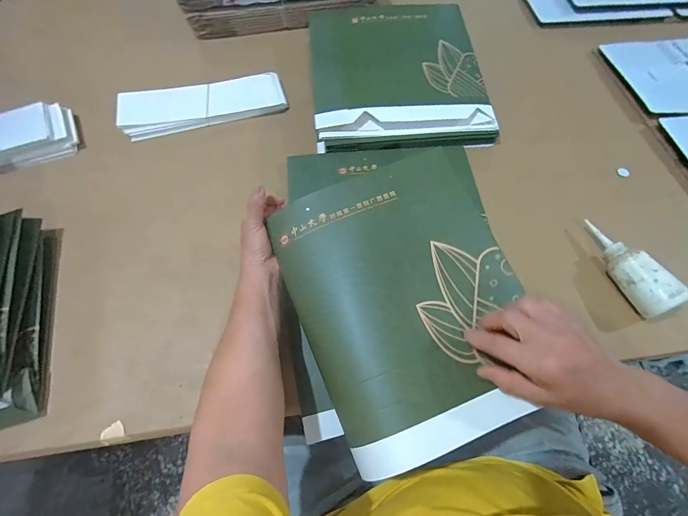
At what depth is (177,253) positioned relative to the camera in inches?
21.77

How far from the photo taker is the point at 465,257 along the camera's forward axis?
15.15 inches

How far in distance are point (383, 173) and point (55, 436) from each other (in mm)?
512

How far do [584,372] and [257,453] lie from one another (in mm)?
295

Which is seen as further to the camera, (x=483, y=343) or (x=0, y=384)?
(x=0, y=384)

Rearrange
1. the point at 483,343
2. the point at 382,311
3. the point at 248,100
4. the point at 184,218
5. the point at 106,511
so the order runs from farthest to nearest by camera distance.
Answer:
the point at 106,511, the point at 248,100, the point at 184,218, the point at 382,311, the point at 483,343

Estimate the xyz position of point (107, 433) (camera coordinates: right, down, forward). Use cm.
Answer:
(-28.5, 21.3, 42.0)

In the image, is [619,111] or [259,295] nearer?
[259,295]

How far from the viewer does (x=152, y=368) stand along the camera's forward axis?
0.464m

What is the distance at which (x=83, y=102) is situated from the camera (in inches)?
26.39

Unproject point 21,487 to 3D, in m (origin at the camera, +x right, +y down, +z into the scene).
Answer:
(-0.857, 0.613, 0.936)

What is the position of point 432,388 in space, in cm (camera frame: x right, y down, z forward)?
(9.8, 14.4, 36.5)

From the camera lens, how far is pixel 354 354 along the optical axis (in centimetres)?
39.7

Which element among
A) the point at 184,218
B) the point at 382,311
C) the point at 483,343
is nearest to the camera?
the point at 483,343

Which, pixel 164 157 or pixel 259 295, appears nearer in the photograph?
pixel 259 295

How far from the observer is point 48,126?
59.9 cm

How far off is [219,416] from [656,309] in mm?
563

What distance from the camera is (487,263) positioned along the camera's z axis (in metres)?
0.377

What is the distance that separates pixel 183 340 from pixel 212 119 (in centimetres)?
41.5

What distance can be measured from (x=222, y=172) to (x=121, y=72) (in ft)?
1.073

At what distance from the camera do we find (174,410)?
1.448ft

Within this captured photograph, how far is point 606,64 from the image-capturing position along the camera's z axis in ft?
2.344

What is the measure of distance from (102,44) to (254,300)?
2.320 ft
